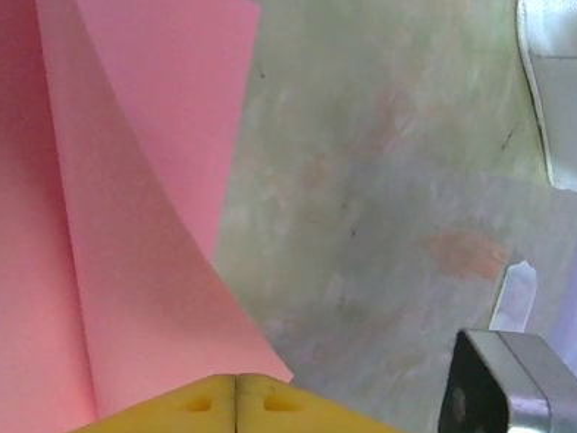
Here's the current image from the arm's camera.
Of the two, the point at [157, 272] and the point at [373, 253], the one nearest the camera is the point at [157, 272].
From the camera's viewpoint, the farther of the point at [413, 72] and the point at [109, 410] is the point at [413, 72].
For the point at [466, 182] versus the point at [31, 2], closer to the camera is the point at [31, 2].
